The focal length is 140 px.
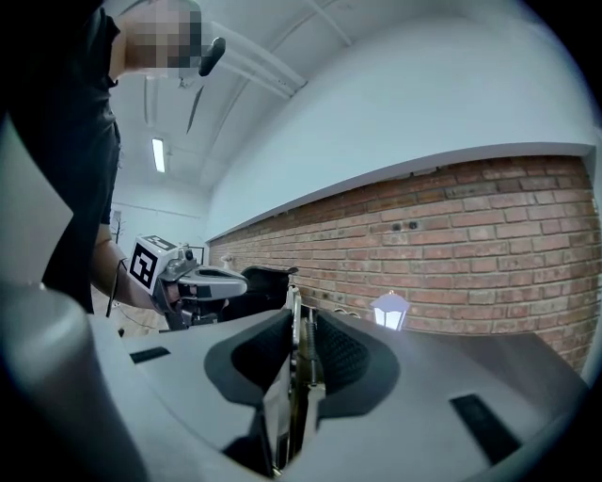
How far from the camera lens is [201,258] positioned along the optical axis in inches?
121.61

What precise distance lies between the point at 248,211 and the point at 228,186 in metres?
1.369

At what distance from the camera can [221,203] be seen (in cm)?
249.9

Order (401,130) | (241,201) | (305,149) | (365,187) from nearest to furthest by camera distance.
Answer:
(401,130)
(365,187)
(305,149)
(241,201)

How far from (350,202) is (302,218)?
14.78 inches

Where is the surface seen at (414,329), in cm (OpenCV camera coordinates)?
(46.0, 36.1, 44.0)

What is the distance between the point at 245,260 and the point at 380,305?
166.9 centimetres

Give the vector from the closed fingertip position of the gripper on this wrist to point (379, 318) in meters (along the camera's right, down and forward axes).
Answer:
(0.162, 0.103, 0.140)

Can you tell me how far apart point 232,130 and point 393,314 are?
2.990m

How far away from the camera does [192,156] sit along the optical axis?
2.470 metres

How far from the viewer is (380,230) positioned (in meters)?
0.616

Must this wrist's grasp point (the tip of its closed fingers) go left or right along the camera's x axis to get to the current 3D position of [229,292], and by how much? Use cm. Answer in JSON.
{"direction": "left", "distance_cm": 10.7}

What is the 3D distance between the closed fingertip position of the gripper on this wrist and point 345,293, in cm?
67.3

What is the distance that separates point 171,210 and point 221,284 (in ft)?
15.816

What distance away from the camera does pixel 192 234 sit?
3.529m

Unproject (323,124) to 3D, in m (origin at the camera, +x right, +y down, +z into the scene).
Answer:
(0.134, -0.774, 0.781)

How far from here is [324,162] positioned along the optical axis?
0.739 m

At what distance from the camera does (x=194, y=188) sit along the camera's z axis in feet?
11.811

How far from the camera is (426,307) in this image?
1.400 ft

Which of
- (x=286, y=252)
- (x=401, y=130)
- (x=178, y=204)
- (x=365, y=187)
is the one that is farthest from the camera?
(x=178, y=204)

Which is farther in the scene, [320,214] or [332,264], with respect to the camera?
[320,214]

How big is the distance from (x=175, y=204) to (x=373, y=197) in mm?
4903

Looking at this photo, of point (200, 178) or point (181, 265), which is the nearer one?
point (181, 265)

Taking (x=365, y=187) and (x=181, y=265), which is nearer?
(x=181, y=265)

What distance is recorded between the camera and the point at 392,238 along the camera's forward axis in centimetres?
57.1

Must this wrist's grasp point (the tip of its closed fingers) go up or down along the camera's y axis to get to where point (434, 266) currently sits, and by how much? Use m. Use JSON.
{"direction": "down", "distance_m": 0.046}

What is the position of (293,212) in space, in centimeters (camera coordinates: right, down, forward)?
(-6.9, -22.6, 108.4)
